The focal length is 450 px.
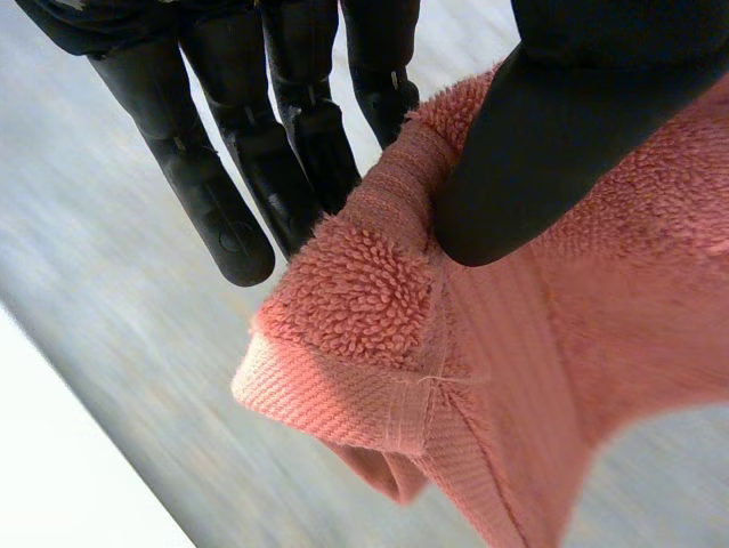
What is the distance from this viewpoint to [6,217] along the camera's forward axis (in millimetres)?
658

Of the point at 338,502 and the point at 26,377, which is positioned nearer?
the point at 338,502

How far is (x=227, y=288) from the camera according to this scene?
1.865ft

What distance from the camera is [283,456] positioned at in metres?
0.502

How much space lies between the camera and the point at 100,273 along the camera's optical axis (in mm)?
609

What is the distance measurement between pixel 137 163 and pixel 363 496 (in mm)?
540

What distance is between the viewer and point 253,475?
0.503m

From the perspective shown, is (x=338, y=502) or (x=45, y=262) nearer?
(x=338, y=502)

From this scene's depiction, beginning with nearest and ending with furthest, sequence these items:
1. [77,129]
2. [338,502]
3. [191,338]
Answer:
[338,502], [191,338], [77,129]

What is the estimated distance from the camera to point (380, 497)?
470 mm

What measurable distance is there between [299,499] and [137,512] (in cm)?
19.0

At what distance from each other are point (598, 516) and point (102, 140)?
791 millimetres

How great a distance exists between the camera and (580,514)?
1.419 ft

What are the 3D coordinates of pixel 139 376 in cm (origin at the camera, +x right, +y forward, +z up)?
(-28.3, 56.0, -12.9)

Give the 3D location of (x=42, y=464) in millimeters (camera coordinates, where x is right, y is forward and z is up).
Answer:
(-380, 524, -225)

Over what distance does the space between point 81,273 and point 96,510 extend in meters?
0.304

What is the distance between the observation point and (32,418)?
0.543 meters
